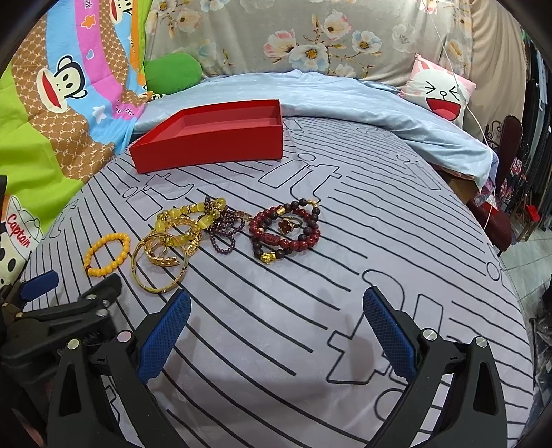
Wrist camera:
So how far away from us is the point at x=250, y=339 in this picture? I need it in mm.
125
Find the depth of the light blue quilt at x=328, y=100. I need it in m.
0.501
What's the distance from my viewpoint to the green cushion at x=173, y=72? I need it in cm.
77.3
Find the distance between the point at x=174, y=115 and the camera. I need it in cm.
39.4
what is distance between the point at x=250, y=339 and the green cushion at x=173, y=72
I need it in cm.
121.6
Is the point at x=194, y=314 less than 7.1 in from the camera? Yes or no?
Yes.
